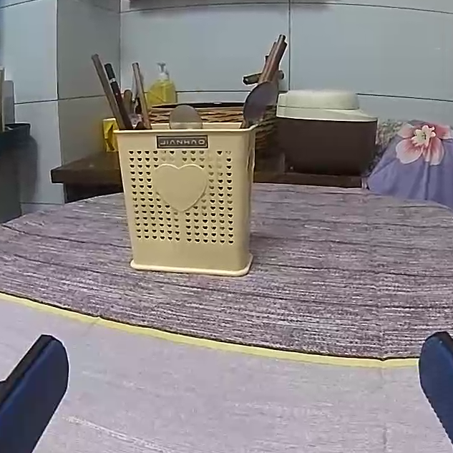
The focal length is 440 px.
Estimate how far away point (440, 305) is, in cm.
38.0
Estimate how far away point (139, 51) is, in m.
1.443
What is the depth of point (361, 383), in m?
0.285
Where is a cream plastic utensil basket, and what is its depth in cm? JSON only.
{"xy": [188, 181], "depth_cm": 44.3}
